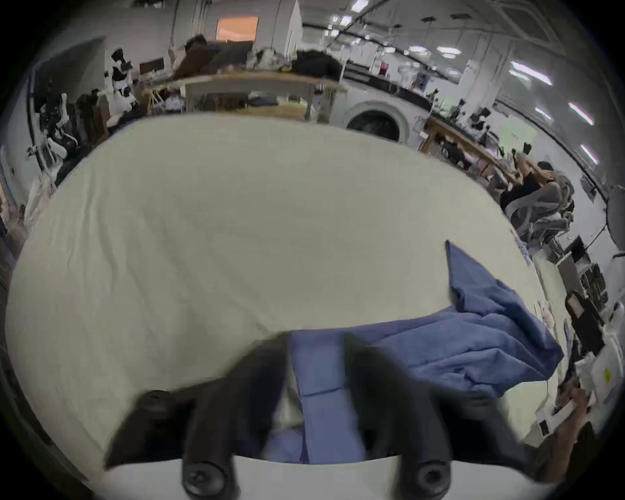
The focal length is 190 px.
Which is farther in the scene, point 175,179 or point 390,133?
point 390,133

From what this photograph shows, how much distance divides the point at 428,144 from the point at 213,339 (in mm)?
1478

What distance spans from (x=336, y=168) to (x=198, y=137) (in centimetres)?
41.0

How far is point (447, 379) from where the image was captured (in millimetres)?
115

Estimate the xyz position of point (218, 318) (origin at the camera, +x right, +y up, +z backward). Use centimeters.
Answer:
(-10.0, -7.3, -17.6)

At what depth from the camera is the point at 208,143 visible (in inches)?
15.67

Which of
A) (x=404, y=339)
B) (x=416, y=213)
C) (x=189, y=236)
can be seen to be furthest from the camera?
(x=416, y=213)

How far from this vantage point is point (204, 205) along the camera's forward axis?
263 millimetres

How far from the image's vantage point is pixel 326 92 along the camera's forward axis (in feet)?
2.51

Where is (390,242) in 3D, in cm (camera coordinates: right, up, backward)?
(13.0, 1.3, -29.7)

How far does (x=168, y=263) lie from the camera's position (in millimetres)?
195

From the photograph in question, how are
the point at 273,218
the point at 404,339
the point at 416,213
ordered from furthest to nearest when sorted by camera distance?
1. the point at 416,213
2. the point at 273,218
3. the point at 404,339

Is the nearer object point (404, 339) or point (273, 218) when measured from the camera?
point (404, 339)

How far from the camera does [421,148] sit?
104.9 centimetres

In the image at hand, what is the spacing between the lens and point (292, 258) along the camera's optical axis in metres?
0.24

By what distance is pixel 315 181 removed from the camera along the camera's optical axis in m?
0.36

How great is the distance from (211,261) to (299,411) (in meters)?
0.19

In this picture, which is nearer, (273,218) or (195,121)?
(273,218)

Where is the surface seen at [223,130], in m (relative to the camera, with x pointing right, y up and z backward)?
(-0.275, 0.370, -0.465)

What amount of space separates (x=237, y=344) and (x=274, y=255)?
0.12 m

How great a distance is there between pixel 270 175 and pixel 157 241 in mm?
235

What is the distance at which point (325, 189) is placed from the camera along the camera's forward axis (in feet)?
1.14

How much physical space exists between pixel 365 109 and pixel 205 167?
94.4 cm
